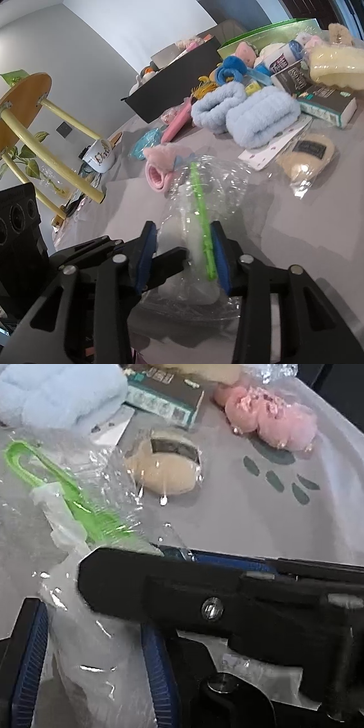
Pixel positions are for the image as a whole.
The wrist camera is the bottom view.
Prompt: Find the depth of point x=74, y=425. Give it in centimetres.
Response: 20.5

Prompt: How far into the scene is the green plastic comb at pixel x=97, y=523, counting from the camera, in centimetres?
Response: 13.7

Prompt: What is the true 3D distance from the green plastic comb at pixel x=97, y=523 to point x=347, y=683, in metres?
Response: 0.103

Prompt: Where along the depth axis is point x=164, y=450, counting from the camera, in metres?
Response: 0.218

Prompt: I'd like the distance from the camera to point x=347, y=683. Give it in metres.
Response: 0.055

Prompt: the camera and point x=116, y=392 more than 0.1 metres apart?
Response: yes

